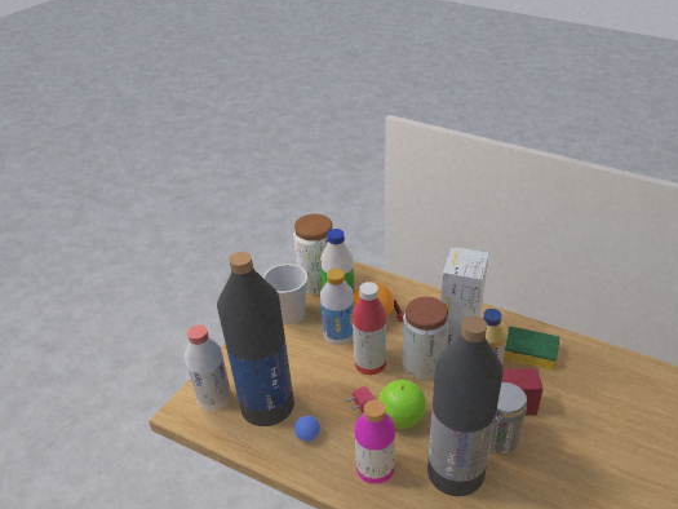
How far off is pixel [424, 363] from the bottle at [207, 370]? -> Around 35.1 cm, point to point.
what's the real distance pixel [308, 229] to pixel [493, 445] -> They're about 51.6 cm apart.
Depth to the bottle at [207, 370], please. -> Around 102.2 cm.
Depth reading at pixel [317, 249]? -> Maybe 122.3 cm.
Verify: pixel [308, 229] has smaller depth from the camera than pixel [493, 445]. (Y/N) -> N
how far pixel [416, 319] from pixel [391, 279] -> My estimate is 29.5 cm.
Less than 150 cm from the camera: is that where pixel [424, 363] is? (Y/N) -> Y
